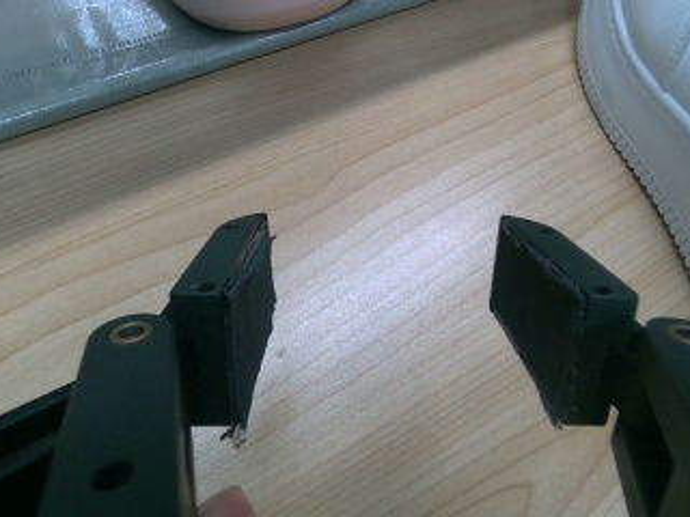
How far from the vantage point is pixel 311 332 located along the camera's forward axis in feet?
0.51

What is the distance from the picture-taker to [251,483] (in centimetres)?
13.3

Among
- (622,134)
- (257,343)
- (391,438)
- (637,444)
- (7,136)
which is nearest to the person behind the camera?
(637,444)

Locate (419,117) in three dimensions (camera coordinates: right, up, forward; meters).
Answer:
(0.033, 0.063, 0.207)

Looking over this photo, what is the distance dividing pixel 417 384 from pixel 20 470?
111 mm

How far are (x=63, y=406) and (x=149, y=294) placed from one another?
0.286 ft

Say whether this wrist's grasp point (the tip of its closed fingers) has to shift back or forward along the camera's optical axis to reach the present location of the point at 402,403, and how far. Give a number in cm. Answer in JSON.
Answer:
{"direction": "forward", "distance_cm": 4.0}

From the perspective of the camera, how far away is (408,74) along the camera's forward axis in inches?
8.59

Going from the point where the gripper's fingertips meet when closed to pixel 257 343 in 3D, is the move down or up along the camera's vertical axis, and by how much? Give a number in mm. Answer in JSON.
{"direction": "down", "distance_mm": 22}

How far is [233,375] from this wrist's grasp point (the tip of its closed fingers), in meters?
0.04

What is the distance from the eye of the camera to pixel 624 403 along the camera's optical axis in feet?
0.25

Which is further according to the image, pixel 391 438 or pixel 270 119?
pixel 270 119

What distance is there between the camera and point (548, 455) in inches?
5.72

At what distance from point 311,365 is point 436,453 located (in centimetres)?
4.7

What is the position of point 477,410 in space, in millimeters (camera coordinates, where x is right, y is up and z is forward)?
(43, -49, 149)

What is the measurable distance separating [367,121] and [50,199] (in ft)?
0.41

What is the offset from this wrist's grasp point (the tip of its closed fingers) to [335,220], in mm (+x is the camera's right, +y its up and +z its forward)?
(-10, 10, 69)

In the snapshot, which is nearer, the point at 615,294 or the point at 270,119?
the point at 615,294

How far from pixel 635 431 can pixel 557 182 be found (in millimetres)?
147

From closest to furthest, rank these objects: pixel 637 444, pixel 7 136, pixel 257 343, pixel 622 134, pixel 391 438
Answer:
1. pixel 637 444
2. pixel 257 343
3. pixel 391 438
4. pixel 7 136
5. pixel 622 134

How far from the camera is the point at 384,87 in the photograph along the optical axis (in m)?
0.21

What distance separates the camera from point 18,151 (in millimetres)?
174

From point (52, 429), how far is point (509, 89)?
222 mm

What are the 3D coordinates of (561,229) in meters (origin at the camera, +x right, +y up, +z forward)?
(0.087, 0.012, 0.187)

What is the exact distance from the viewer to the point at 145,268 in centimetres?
15.9

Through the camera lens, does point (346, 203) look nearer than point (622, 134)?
Yes

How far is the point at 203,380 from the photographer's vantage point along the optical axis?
0.266ft
